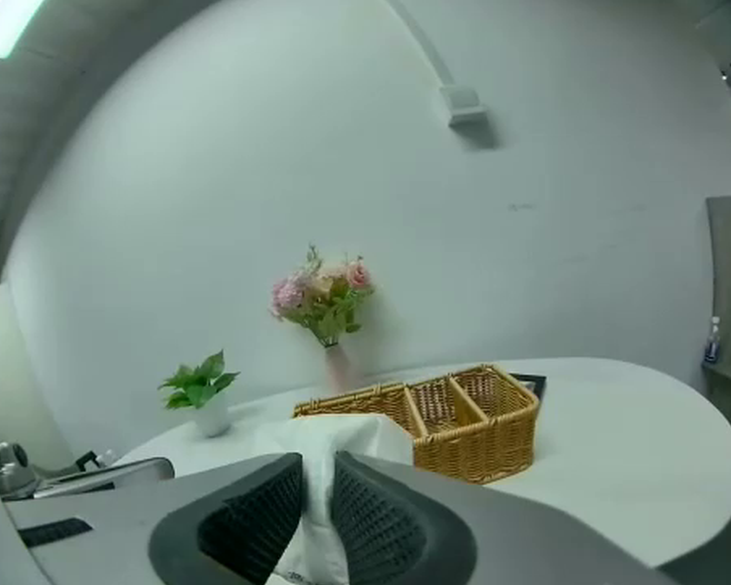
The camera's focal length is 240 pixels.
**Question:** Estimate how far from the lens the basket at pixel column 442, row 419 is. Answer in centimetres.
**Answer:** Approx. 35.5 cm.

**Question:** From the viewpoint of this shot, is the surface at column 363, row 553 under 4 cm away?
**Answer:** Nope.

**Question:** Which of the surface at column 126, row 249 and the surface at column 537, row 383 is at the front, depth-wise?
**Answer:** The surface at column 537, row 383.

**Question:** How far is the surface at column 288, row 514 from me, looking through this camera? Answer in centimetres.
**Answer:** Approx. 7.4 cm.

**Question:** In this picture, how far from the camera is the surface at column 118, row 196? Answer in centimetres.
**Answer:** Approx. 63.3 cm.

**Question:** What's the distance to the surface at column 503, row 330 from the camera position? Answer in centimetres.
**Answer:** Approx. 60.1 cm.

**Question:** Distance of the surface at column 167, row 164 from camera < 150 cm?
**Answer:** Yep.

